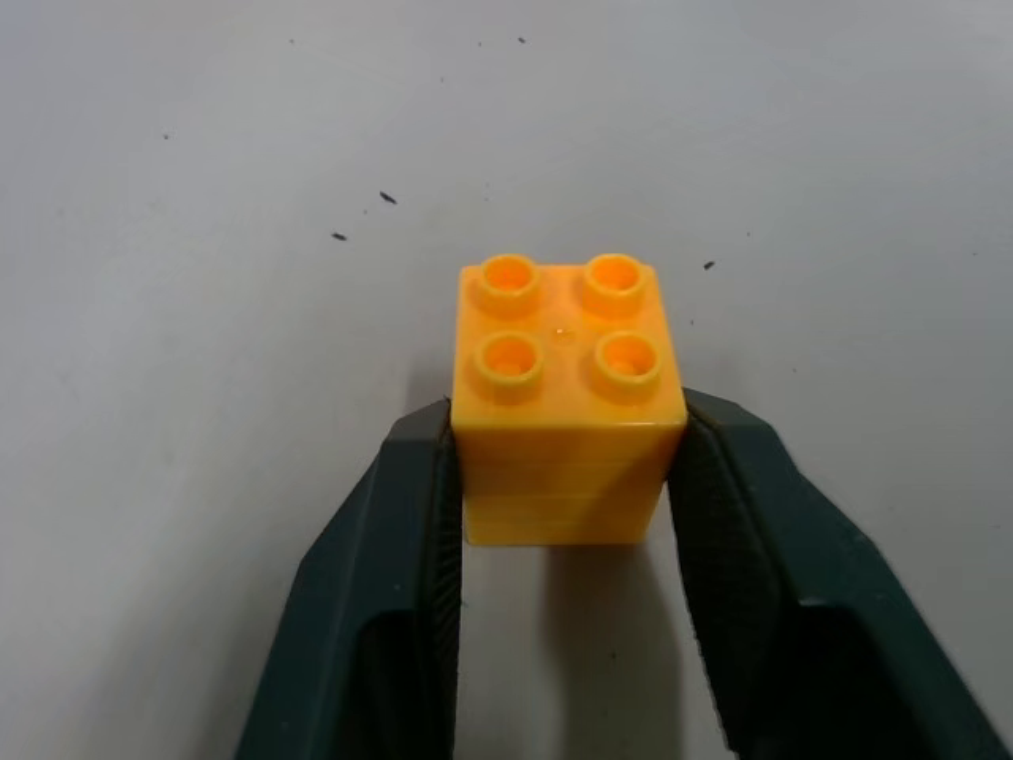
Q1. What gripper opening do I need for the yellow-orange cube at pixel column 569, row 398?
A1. 3.1 centimeters

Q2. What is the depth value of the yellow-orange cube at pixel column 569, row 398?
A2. 8.5 centimeters

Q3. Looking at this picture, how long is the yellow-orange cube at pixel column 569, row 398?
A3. 4.5 centimeters

